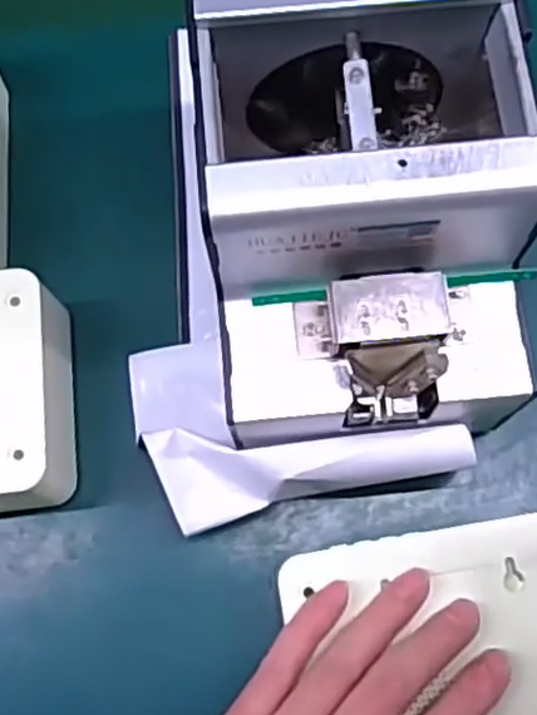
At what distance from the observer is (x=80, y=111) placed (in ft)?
1.530

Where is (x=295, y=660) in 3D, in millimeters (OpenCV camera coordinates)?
(11, 116, 313)

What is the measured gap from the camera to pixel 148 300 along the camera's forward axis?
428 millimetres

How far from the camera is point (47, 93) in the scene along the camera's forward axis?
0.466 metres

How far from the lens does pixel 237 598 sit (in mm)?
390

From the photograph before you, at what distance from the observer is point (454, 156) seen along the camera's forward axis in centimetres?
28.3

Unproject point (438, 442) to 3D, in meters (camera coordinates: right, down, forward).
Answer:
(0.074, 0.036, 0.350)

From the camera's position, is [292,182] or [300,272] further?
[300,272]

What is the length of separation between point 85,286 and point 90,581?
0.149 m

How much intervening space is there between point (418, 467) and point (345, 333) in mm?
78

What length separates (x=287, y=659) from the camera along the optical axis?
31.4 cm

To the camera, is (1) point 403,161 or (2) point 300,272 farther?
(2) point 300,272

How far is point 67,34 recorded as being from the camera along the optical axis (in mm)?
485

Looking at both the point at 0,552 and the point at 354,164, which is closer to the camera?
the point at 354,164

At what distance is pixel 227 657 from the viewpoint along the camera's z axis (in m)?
0.384

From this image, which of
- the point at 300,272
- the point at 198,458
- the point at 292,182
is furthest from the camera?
the point at 198,458

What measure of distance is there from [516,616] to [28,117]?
14.25 inches

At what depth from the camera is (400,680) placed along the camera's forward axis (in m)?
0.295

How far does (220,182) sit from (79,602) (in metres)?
0.220

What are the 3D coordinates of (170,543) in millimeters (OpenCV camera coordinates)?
(-47, 90, 393)

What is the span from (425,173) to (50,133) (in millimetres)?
259

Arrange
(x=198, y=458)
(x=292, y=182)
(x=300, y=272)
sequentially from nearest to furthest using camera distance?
(x=292, y=182) → (x=300, y=272) → (x=198, y=458)

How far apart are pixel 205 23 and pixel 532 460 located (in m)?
0.252
